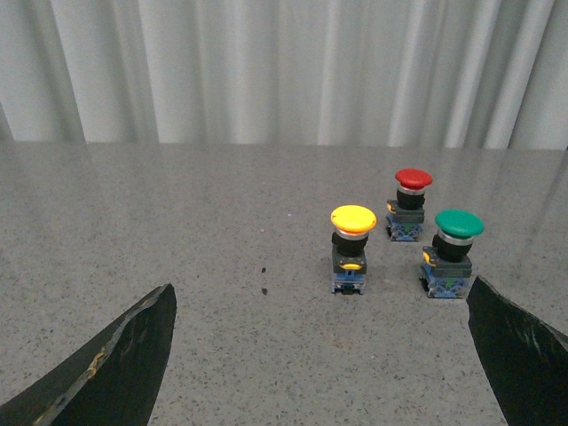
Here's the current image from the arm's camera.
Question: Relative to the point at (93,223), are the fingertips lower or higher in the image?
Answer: In the image, the fingertips appear lower than the point at (93,223).

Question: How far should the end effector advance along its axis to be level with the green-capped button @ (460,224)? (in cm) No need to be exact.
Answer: The green-capped button @ (460,224): 17 cm.

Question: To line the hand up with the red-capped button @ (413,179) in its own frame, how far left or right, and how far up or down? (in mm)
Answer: It's 125 mm right and 79 mm down.

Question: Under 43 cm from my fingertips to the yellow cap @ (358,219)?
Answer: Yep.

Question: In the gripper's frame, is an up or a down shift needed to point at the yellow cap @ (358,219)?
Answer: It's down.

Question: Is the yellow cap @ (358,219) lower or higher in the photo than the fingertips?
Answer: In the photo, the yellow cap @ (358,219) appears higher than the fingertips.

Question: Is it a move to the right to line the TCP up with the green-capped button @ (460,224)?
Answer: Yep.

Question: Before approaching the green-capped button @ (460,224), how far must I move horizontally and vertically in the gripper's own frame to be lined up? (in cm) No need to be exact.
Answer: You'd move 14 cm right and 8 cm down.

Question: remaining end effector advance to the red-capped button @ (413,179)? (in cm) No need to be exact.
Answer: Roughly 26 cm.

